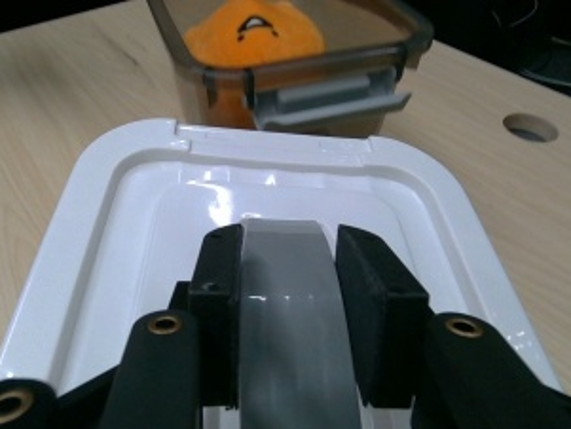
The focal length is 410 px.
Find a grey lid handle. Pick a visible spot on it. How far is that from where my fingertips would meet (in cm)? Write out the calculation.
Where the fingertips would meet: pixel (280, 259), depth ≈ 11.2 cm
Grey lid handle: pixel (327, 101), depth ≈ 23.8 cm
Ahead = object depth − fingertip depth = 23.8 − 11.2 = 12.6 cm
Right of the fingertips ≈ 3.7 cm
Down from the fingertips ≈ -8.2 cm
Total distance = √(ahead² + right² + down²) = √(12.6² + 3.7² + (-8.2)²) = 15.5 cm
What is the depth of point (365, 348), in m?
0.08
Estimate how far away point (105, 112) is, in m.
0.43
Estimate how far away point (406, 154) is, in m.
0.19
